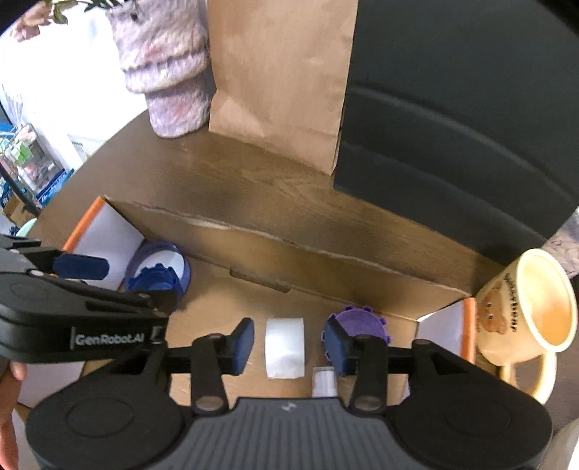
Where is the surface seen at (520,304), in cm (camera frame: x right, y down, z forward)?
(17.3, 3.3, 14.6)

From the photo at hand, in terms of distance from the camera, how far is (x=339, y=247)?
25.9 centimetres

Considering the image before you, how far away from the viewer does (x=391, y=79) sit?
170 millimetres

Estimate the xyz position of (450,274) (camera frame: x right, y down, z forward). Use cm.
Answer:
(16.3, 1.4, 24.1)

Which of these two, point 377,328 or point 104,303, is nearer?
point 104,303

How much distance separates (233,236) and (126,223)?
13.0 cm

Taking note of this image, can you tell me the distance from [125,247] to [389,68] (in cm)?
29.1

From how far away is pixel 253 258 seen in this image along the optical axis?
8.39 inches

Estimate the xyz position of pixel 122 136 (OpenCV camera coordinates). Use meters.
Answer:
(-0.305, -0.226, 0.380)

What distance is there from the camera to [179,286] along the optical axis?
0.727ft

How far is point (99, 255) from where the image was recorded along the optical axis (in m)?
0.208

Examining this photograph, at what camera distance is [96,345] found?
0.271ft

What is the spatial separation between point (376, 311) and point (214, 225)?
5.90 inches

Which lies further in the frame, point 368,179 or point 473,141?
point 368,179

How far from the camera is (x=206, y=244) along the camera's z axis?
0.219m

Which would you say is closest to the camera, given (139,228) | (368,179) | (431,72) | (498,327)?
(431,72)

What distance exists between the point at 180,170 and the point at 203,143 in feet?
0.191

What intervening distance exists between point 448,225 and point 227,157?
28.0 centimetres

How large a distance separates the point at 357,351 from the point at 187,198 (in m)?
0.270

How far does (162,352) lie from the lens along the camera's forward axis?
8.0cm

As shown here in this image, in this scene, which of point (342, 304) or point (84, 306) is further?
point (342, 304)

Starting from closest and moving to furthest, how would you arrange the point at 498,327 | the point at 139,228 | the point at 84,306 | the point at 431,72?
the point at 84,306
the point at 431,72
the point at 498,327
the point at 139,228

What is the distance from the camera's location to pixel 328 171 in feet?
0.998
